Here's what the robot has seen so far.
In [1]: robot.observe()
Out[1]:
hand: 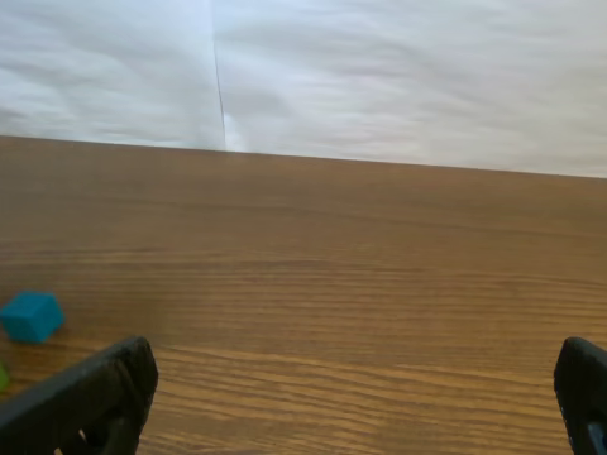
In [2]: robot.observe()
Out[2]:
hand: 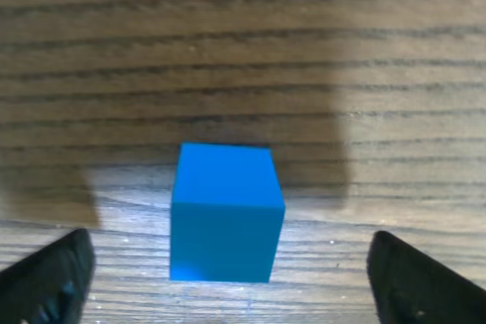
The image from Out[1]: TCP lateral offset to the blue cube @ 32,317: 24 centimeters to the left
